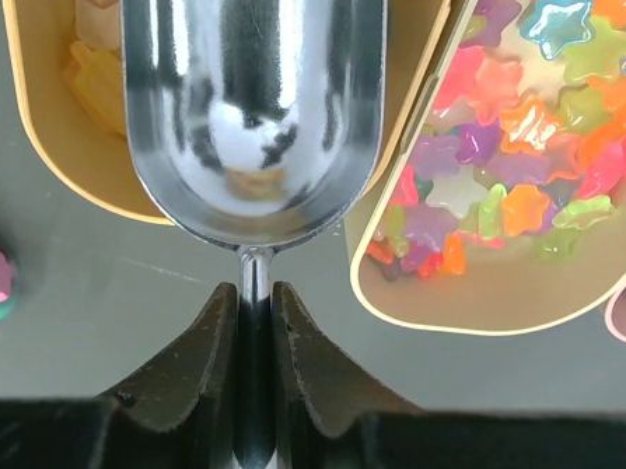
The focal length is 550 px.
Input: Work out how far the surface at column 100, row 244 is from the camera's viewpoint. Measure in cm.
Output: The surface at column 100, row 244 sits about 23.8 cm away.
Input: ok so the surface at column 51, row 391 and the surface at column 432, row 149, which one is further away from the camera in this shot
Output: It would be the surface at column 51, row 391.
Input: Do you think the surface at column 21, row 328 or the surface at column 263, row 105 is closer to the camera?
Output: The surface at column 263, row 105 sits closer.
Input: Along the viewing direction, how far away is the surface at column 55, row 261, in cm?
Output: 24.4 cm or so.
Input: Can you tell how far the surface at column 91, row 251 is from the camera, in cm?
Output: It's 24.0 cm away.
Input: Please estimate how far the surface at column 55, row 261 lies from the surface at column 432, row 149. Measure in cm.
Output: 17.3 cm
